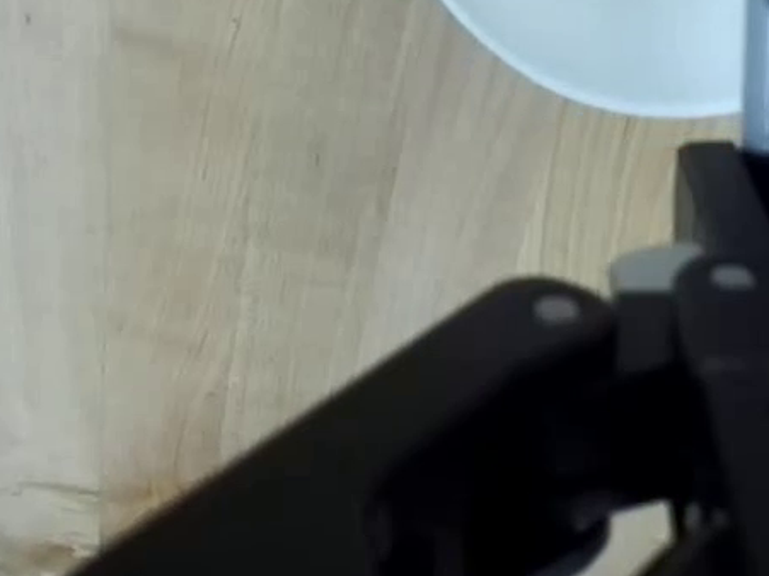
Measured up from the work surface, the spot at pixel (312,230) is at 0 centimetres.
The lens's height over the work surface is 28 centimetres.
